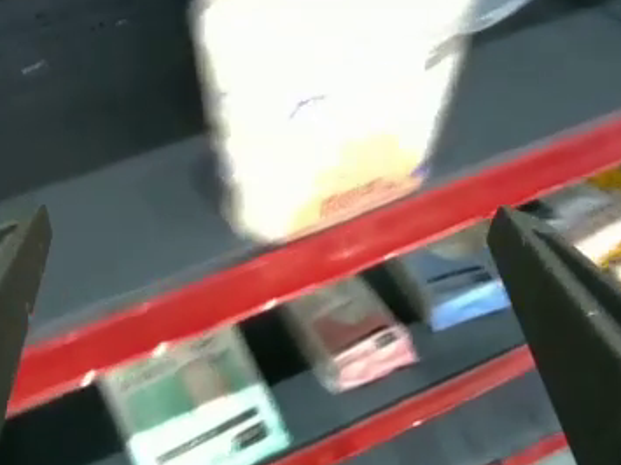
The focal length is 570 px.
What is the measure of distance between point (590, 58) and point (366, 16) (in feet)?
1.153

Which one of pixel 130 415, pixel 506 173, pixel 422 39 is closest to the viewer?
pixel 422 39

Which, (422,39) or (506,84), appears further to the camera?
(506,84)

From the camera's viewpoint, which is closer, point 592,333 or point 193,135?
point 592,333

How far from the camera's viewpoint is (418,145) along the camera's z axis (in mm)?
404

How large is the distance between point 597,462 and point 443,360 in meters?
0.737

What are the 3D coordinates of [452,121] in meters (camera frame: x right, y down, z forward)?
(0.113, -0.090, 0.493)

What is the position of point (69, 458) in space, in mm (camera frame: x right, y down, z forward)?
(-295, 278, 660)

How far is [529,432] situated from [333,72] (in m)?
1.026

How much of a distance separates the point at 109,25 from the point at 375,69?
331mm

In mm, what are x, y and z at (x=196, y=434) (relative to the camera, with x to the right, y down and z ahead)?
(-131, 233, 643)

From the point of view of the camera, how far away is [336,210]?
405 millimetres

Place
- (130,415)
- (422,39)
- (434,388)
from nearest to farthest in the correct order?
(422,39) < (130,415) < (434,388)

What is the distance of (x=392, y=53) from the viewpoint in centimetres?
32.6

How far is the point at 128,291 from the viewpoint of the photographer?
36.8 centimetres

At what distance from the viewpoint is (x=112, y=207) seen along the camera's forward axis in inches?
16.54

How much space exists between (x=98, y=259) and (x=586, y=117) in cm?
40.6

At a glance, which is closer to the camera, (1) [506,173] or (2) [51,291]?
(2) [51,291]

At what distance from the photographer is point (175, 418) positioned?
2.095 ft

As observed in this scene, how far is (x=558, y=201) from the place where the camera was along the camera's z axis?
2.947 ft

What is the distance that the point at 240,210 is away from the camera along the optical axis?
39.1 centimetres

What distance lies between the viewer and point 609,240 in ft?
3.188

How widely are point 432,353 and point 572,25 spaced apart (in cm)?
43.4
